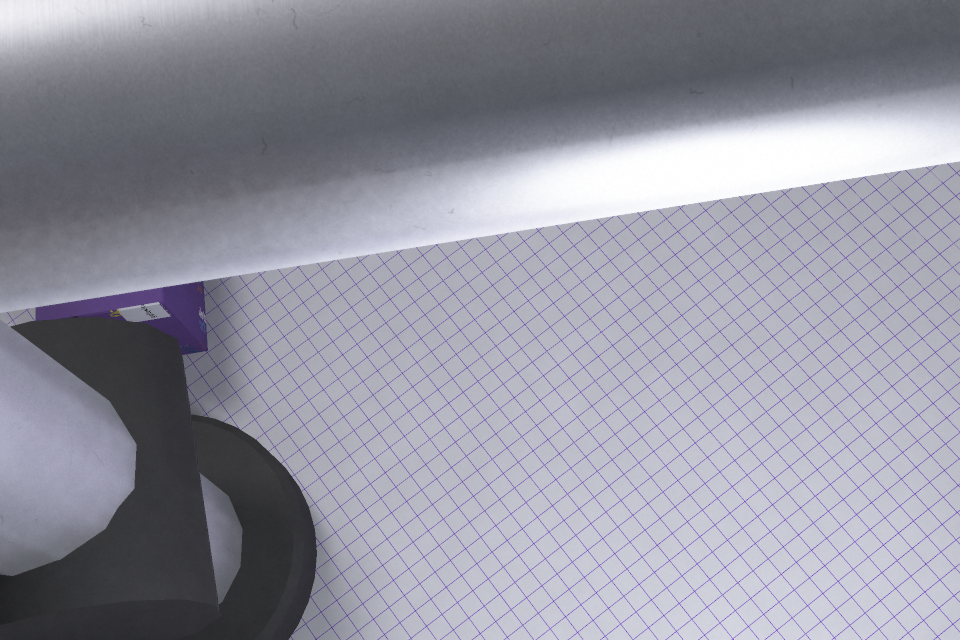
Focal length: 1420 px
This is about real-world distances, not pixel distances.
* **pixel (184, 376) → pixel (138, 114) length:** 341 millimeters
* **pixel (142, 96) observed depth:** 271 millimeters
* **true distance pixel (579, 232) to pixel (142, 96):** 489 millimeters
* **more distant: pixel (138, 114) or pixel (184, 376):** pixel (184, 376)
